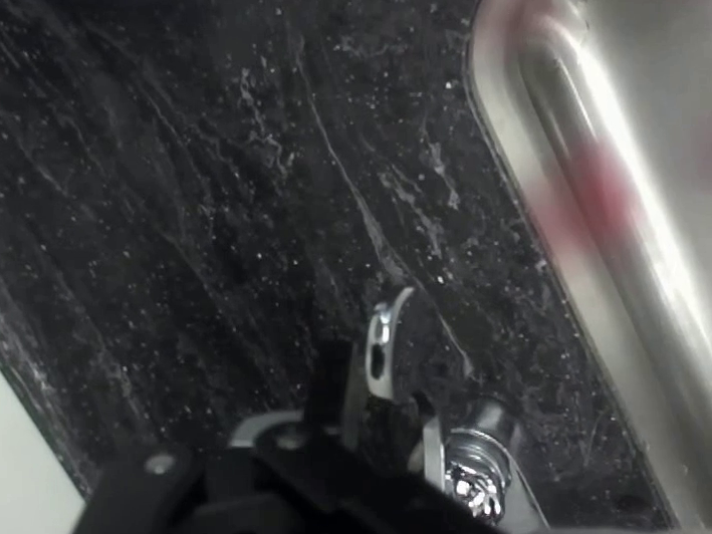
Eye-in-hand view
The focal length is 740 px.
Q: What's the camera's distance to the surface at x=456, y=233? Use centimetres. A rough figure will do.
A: roughly 26 centimetres
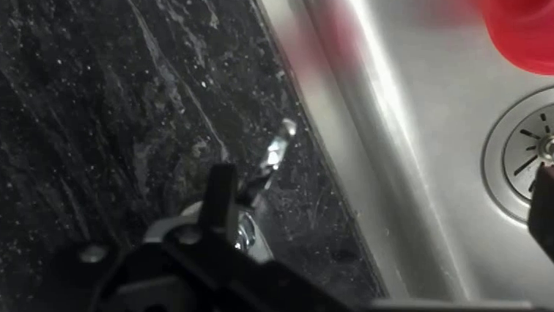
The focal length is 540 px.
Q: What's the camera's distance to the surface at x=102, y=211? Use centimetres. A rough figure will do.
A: roughly 29 centimetres
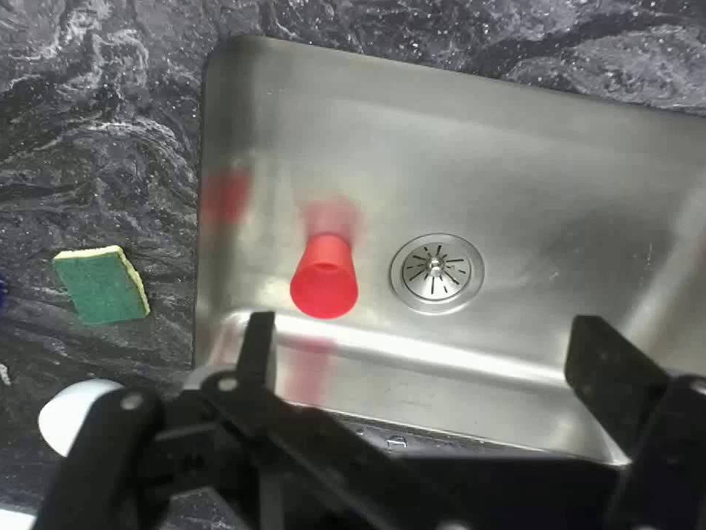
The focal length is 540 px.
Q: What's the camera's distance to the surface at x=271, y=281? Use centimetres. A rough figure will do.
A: roughly 69 centimetres
